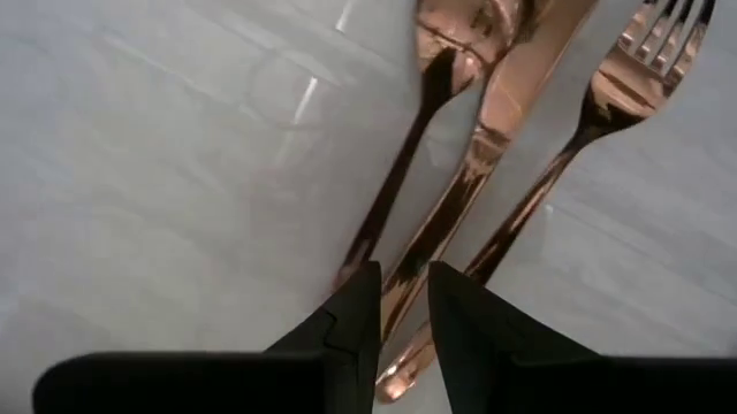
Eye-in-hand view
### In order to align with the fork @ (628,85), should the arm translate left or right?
Right.

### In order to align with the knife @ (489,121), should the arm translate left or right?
Right.

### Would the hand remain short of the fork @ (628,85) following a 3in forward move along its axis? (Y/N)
N

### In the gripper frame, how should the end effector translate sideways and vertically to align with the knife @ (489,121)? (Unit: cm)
Go 2.9cm to the right and 4.0cm up.

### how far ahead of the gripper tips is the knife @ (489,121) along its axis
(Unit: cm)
Still 2.8cm.

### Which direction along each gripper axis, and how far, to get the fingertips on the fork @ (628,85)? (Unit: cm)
It's 7.4cm to the right, 5.1cm up and 3.2cm forward.

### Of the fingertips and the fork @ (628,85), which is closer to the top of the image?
The fork @ (628,85) is nearer the top of the image than the fingertips.

